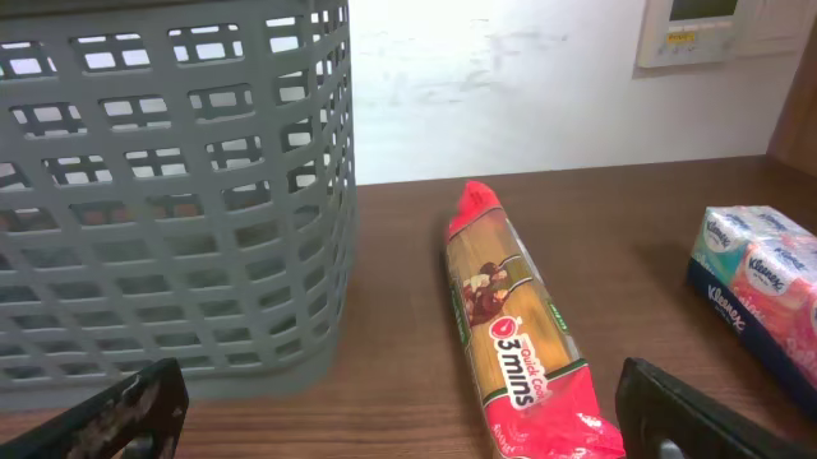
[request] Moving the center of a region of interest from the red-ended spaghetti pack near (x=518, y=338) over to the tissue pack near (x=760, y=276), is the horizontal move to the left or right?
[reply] right
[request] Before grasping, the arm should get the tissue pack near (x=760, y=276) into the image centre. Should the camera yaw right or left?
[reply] right
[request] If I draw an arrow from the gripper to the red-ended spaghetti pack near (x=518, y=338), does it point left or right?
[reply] right
